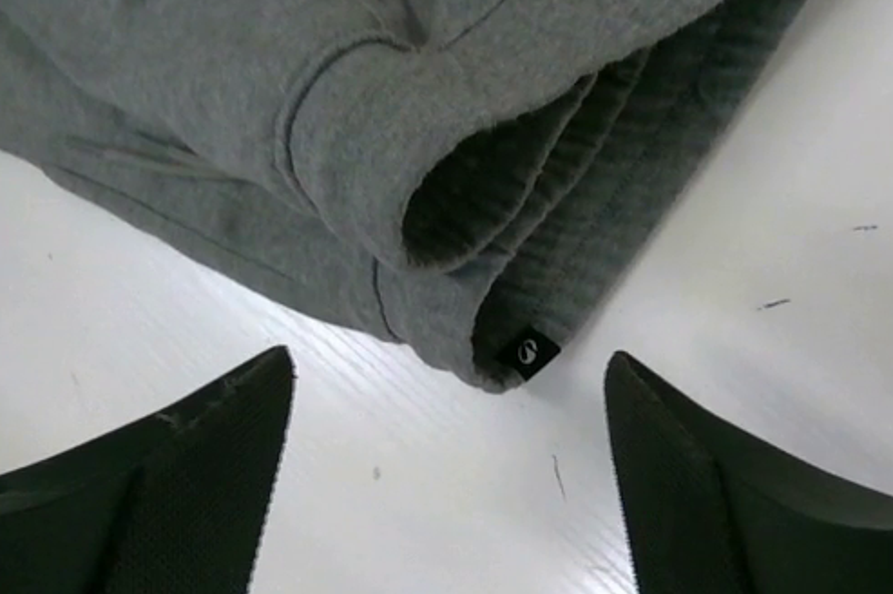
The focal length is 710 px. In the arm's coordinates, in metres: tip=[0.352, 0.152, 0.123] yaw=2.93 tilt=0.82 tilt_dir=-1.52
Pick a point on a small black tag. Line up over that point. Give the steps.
Small black tag: at (518, 357)
Where the gripper would land: (536, 304)
Gap right in the image ≈ -0.004 m
Gap up in the image ≈ -0.018 m
Image right, in the arm's axes = (cos(yaw), sin(yaw)) = (cos(2.93), sin(2.93)) = (-0.978, 0.210)
Image up, in the arm's axes = (-sin(yaw), cos(yaw)) = (-0.210, -0.978)
Move = gap right · image right + gap up · image up = -0.004 · (-0.978, 0.210) + (-0.018) · (-0.210, -0.978) = (0.008, 0.017) m
Target = tip + move = (0.352, 0.152) + (0.008, 0.017) = (0.360, 0.169) m
Distance to move = √(0.008² + 0.017²) = 0.019 m
Lined up before moving (within 0.02 m)? 0.019 < 0.02, so yes
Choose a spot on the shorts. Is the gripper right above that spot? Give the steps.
Shorts: at (151, 8)
Where the gripper would land: (536, 304)
Gap right in the image ≈ -0.131 m
Gap up in the image ≈ 0.102 m
Image right, in the arm's axes = (cos(yaw), sin(yaw)) = (cos(2.93), sin(2.93)) = (-0.978, 0.210)
Image up, in the arm's axes = (-sin(yaw), cos(yaw)) = (-0.210, -0.978)
Move = gap right · image right + gap up · image up = -0.131 · (-0.978, 0.210) + 0.102 · (-0.210, -0.978) = (0.107, -0.127) m
Target = tip + move = (0.352, 0.152) + (0.107, -0.127) = (0.459, 0.025) m
Distance to move = √(0.107² + (-0.127)²) = 0.166 m
Lined up (within 0.02 m)? 0.166 ≥ 0.02, so no
